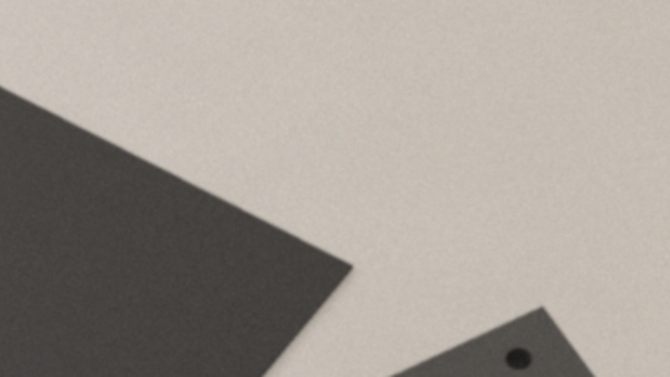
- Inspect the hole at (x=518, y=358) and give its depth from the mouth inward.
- 7 mm
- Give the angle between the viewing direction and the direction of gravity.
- 40°
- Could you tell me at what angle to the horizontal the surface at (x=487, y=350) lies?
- 0°
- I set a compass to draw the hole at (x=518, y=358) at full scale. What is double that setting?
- 9 mm
